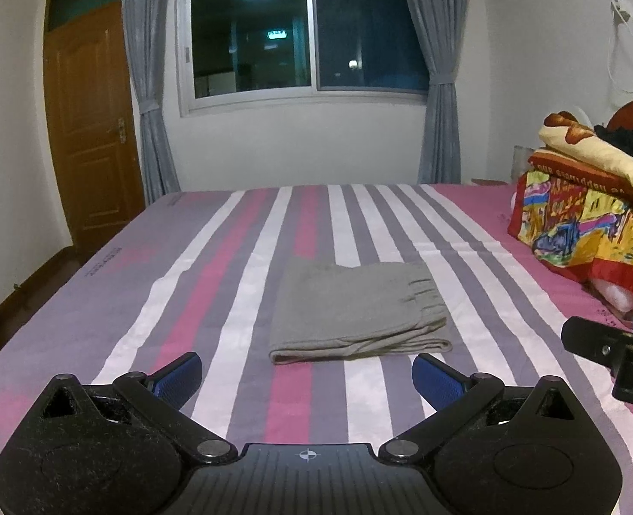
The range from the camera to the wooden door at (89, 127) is 5.8 feet.
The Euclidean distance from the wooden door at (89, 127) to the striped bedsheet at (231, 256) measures 6.5 feet.
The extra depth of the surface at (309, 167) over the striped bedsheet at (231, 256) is 4.2 feet.
